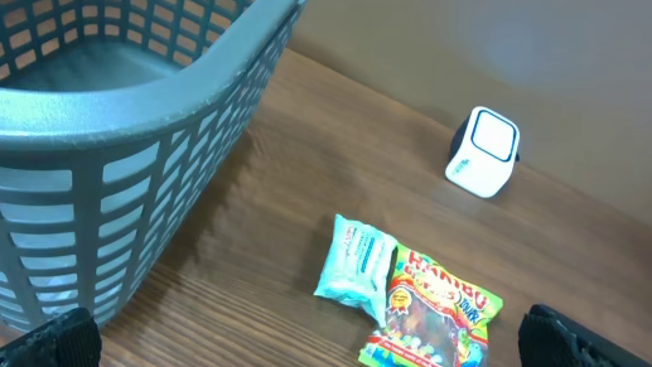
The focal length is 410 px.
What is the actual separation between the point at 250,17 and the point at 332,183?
1.242 ft

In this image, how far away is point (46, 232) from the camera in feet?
0.530

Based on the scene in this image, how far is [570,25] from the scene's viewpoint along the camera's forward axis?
63.2cm

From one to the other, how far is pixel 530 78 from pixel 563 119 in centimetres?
10.2

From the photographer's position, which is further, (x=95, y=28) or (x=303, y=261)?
(x=95, y=28)

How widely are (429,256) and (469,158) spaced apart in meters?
0.188

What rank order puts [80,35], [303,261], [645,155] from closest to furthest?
1. [303,261]
2. [80,35]
3. [645,155]

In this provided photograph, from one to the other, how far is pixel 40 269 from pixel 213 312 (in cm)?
20.0

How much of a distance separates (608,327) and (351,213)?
395 millimetres

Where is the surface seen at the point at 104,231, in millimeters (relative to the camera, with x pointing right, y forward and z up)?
(-102, 184, -22)

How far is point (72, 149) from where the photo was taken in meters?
0.105

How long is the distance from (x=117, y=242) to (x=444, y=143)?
2.036 ft

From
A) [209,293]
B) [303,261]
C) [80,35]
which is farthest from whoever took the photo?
[80,35]

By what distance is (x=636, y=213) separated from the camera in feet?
2.687

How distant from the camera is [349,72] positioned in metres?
0.764

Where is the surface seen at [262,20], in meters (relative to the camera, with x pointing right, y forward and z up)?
(-0.028, 0.179, 0.072)

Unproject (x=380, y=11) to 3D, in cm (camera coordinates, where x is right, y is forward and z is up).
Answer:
(8.9, 68.1, 28.4)

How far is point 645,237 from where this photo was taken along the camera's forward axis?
788 mm

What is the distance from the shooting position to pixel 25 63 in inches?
18.21

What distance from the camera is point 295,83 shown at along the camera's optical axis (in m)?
0.672

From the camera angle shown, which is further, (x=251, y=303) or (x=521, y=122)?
(x=521, y=122)

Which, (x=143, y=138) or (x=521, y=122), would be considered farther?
(x=521, y=122)

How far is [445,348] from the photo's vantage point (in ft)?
1.351
